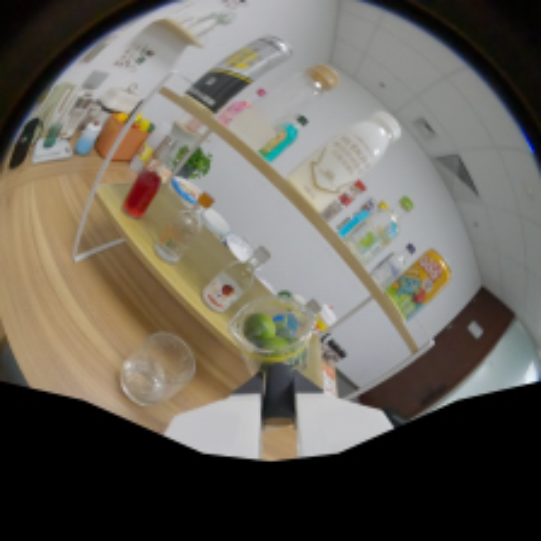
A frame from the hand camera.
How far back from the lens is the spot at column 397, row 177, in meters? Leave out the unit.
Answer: 1.671
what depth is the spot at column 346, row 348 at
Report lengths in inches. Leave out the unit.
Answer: 94.2
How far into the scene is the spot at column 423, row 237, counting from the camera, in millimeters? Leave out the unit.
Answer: 1826
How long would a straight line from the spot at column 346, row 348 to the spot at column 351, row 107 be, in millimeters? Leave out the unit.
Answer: 2759
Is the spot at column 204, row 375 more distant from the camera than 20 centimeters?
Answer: yes
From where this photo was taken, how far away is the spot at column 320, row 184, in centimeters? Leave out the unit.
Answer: 18.5
